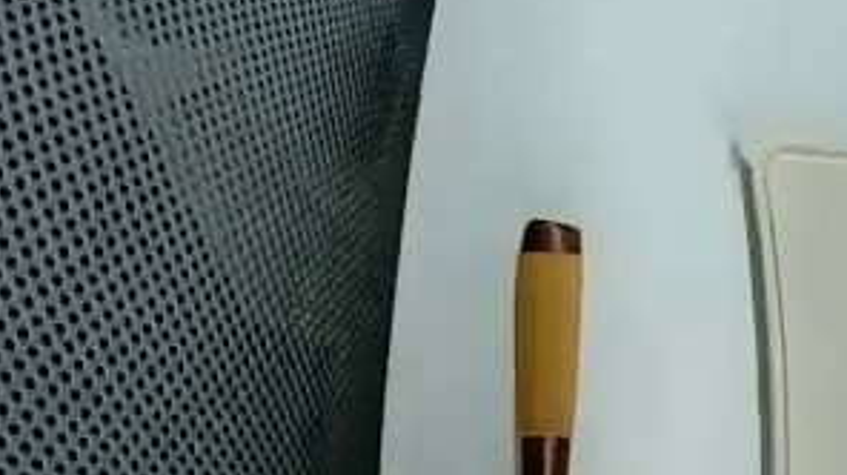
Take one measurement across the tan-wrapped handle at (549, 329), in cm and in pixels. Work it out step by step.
Physical size ≈ 5.3 cm
Edge pixels: (549, 224), (549, 433)
Size in the image = 433 - 224 = 209 px
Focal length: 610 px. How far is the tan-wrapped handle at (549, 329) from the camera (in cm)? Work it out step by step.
Depth = focal length * physical size / size in the image = 610 * 5.3 / 209 = 15.5 cm
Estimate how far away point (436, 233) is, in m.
0.164
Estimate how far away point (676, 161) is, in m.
0.167
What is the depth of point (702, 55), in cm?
17.9
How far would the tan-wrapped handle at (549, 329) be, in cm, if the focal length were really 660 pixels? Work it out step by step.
Depth = focal length * physical size / size in the image = 660 * 5.3 / 209 = 16.7 cm
